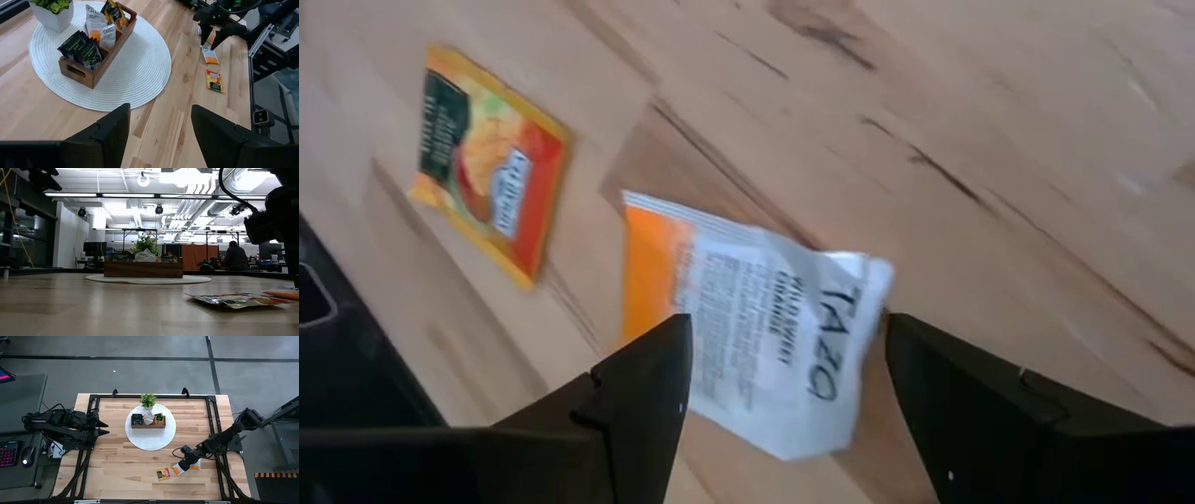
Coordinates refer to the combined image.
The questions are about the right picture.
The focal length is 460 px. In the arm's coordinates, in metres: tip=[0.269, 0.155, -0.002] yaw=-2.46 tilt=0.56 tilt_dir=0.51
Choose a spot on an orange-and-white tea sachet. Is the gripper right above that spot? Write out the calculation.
Orange-and-white tea sachet: pixel (761, 351)
Going straight down, the gripper lands at: (825, 310)
Offset right in the image: about -0.019 m
Offset up in the image: about -0.017 m
Image right, in the arm's axes = (cos(yaw), sin(yaw)) = (cos(-2.46), sin(-2.46)) = (-0.777, -0.630)
Image up, in the arm's axes = (-sin(yaw), cos(yaw)) = (0.630, -0.777)
Move = offset right * image right + offset up * image up = -0.019 * (-0.777, -0.630) + (-0.017) * (0.630, -0.777) = (0.004, 0.025) m
New position = tip + move = (0.269, 0.155) + (0.004, 0.025) = (0.273, 0.180) m
Distance to move = sqrt(0.004^2 + 0.025^2) = 0.025 m
Lined up (within 0.02 m)? 0.025 >= 0.02, so no
